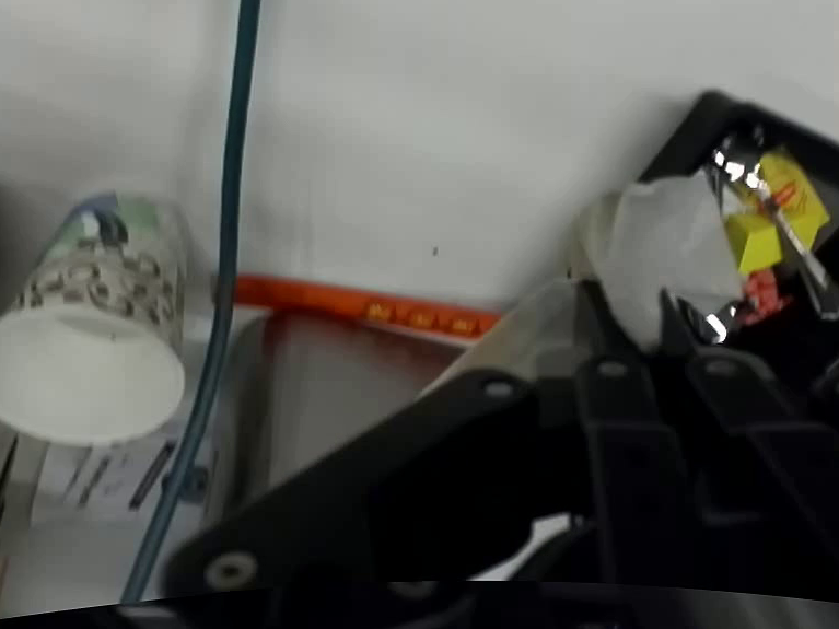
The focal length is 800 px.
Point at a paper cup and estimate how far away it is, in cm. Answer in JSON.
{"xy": [74, 357], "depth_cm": 36.2}
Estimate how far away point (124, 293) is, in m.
0.347
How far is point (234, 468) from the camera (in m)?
0.432
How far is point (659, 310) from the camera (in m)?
0.149
